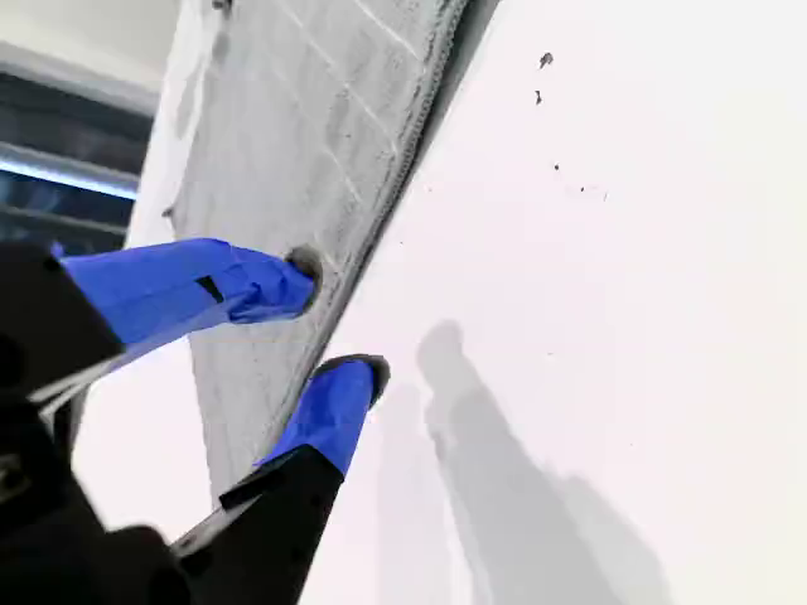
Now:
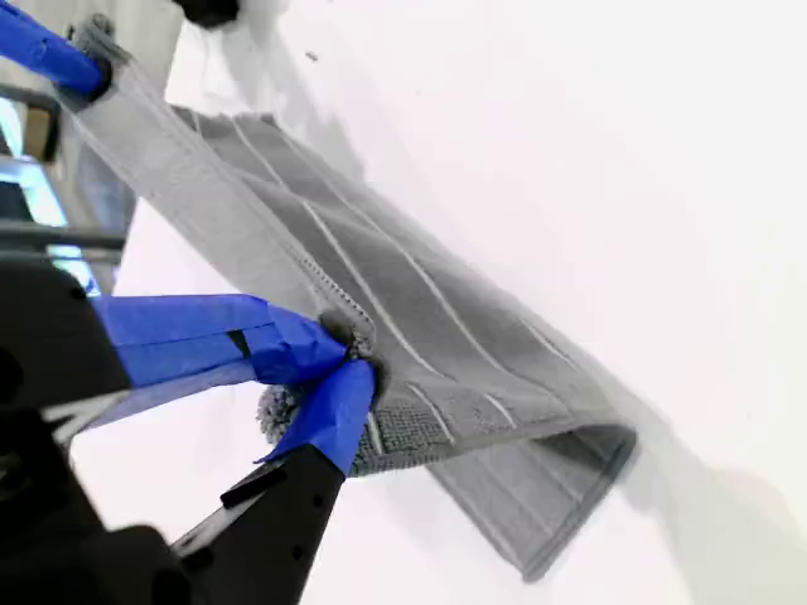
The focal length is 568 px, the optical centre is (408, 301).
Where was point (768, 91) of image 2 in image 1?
out of view
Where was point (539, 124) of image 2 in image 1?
out of view
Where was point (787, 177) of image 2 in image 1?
out of view
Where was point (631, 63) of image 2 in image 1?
out of view
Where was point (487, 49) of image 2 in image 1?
out of view
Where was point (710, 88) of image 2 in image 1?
out of view
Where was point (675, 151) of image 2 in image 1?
out of view
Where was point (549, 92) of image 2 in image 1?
out of view
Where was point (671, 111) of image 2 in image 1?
out of view
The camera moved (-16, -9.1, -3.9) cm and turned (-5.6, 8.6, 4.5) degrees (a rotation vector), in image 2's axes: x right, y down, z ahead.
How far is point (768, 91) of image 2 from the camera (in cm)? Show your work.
Same point in image 1: out of view, so can't triangulate
Estimated depth ≈ 20.9 cm
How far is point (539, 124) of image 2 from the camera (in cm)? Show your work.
Same point in image 1: out of view, so can't triangulate
Estimated depth ≈ 27.0 cm
